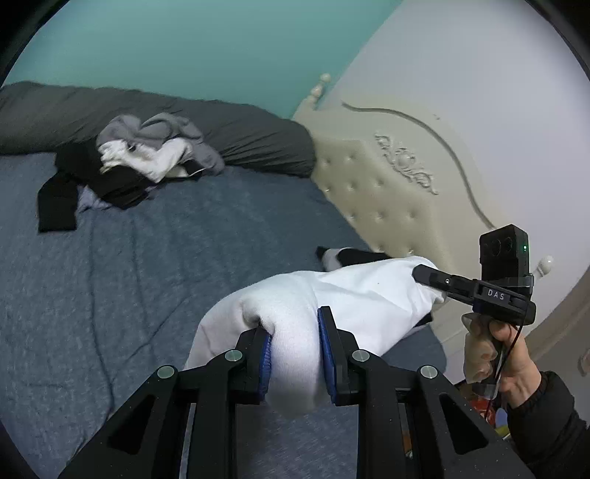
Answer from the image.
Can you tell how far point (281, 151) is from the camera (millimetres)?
934
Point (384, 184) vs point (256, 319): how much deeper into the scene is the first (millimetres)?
771
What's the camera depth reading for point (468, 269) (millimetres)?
648
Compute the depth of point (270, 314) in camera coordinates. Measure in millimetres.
93
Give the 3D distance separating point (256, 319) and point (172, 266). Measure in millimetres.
439
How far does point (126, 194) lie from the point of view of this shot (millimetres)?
474
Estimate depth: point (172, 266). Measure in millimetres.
454
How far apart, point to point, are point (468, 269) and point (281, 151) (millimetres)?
906
